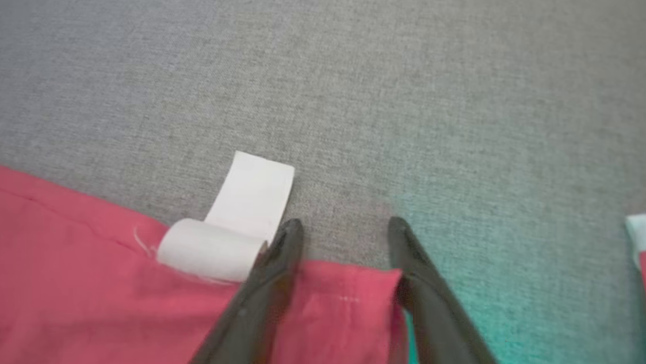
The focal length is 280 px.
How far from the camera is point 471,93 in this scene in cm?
11.5

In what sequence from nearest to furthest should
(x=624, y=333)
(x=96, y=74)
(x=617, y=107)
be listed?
(x=624, y=333), (x=617, y=107), (x=96, y=74)

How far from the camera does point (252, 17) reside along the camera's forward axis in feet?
0.48

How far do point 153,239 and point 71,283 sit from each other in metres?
0.03

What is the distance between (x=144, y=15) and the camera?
159 mm

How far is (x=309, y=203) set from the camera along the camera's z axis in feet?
0.34

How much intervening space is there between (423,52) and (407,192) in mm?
68

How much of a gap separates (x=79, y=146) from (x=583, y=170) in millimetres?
204

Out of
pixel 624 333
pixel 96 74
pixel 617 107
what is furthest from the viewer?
pixel 96 74

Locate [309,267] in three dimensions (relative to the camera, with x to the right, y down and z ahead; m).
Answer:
(-0.004, 0.028, 0.091)

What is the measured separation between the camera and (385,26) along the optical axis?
0.14 meters

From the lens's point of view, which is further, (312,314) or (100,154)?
(100,154)

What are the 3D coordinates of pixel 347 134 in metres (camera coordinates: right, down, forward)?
(0.010, -0.019, 0.113)

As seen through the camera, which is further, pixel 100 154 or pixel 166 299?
pixel 100 154

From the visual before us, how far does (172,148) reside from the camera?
0.12m

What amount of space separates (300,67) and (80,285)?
116mm

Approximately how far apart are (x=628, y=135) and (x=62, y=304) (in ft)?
0.71

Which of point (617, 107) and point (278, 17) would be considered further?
point (278, 17)

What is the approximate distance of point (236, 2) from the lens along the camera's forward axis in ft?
0.51

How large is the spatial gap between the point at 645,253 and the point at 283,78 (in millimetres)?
147

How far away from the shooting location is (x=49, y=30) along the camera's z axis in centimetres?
16.4

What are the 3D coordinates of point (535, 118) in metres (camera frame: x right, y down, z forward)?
(0.084, -0.025, 0.108)

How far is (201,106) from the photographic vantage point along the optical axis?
12.6cm
